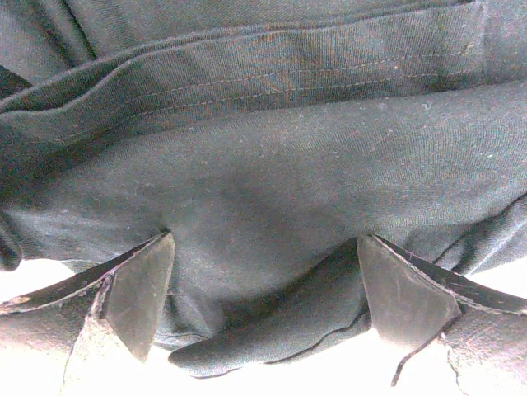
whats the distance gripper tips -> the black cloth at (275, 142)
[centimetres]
5.2

